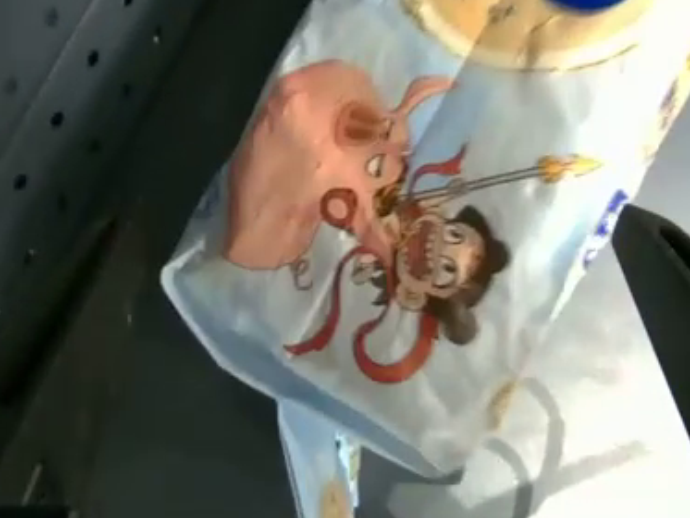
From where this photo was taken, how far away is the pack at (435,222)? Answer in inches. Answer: The depth is 4.6 inches.
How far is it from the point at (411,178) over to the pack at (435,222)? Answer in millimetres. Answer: Close to 10 millimetres.
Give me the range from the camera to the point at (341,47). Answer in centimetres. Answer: Its depth is about 13.0 centimetres.
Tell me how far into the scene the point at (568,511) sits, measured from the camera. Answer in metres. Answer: I'd say 0.202 metres.
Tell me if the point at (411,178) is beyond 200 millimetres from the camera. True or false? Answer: false
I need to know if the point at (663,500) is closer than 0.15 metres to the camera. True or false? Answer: false
